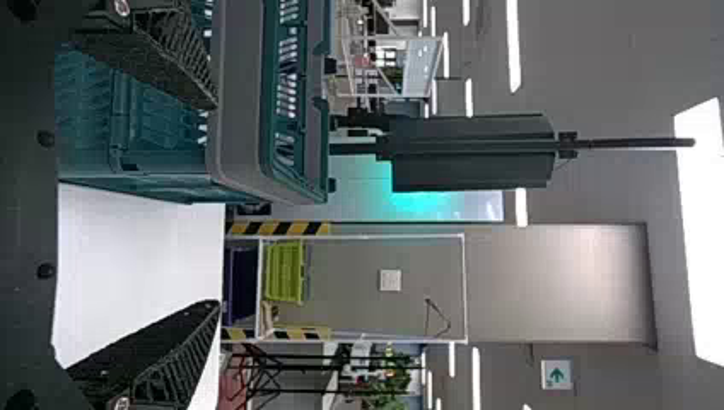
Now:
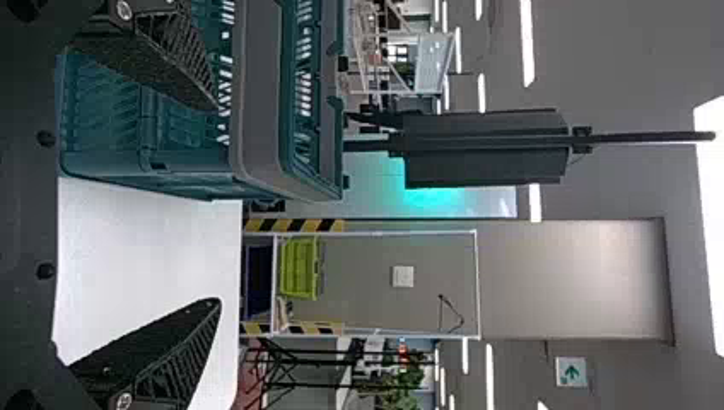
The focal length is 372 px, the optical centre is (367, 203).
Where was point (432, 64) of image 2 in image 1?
[420, 68]
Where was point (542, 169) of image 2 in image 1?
[529, 174]
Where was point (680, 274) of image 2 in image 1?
[661, 277]
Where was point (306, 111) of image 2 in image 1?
[291, 113]
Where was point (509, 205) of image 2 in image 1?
[496, 209]
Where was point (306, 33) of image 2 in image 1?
[292, 33]
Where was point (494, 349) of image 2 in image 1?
[480, 352]
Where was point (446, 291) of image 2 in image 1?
[433, 295]
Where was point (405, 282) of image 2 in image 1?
[392, 286]
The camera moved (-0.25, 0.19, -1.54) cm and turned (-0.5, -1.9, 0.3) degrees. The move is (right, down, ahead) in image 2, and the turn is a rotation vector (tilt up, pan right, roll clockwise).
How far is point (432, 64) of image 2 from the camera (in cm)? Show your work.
Same point in image 1: (420, 68)
Lens distortion: small
With the camera's turn undone = (420, 68) rotated by (0.5, 1.9, -0.3) degrees = (432, 63)
Shift in y = 63 - 64 = -1 px, too small to triangulate
Depth ≈ 221.9 cm
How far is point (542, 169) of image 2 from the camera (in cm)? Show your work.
Same point in image 1: (529, 174)
Lens distortion: small
With the camera's turn undone = (529, 174) rotated by (0.5, 1.9, -0.3) degrees = (544, 169)
Shift in x = 544 - 542 = 2 px, too small to triangulate
Depth ≈ 164.3 cm
